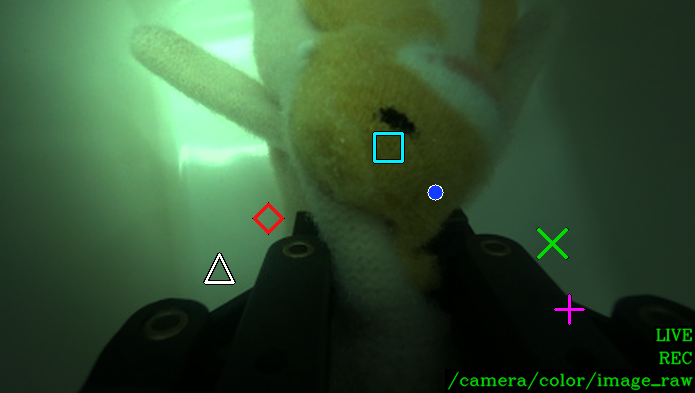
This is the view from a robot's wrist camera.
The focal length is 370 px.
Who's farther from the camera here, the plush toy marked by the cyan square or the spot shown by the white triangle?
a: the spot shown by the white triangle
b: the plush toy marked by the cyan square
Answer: a
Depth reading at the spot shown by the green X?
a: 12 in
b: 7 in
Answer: b
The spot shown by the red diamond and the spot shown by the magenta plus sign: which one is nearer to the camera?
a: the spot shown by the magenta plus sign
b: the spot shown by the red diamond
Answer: a
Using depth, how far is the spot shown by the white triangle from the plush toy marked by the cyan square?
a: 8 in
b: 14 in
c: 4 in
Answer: c
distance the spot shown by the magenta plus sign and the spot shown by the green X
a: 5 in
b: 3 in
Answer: a
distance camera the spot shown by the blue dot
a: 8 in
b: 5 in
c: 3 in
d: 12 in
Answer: c
